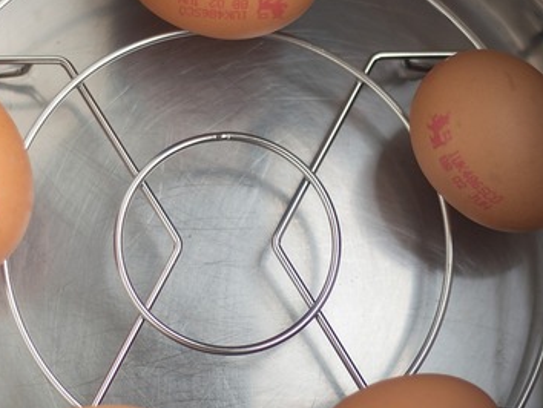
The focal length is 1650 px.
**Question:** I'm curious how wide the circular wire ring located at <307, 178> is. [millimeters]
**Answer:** about 66 mm

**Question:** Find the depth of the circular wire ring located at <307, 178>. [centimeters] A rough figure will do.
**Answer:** about 51 cm

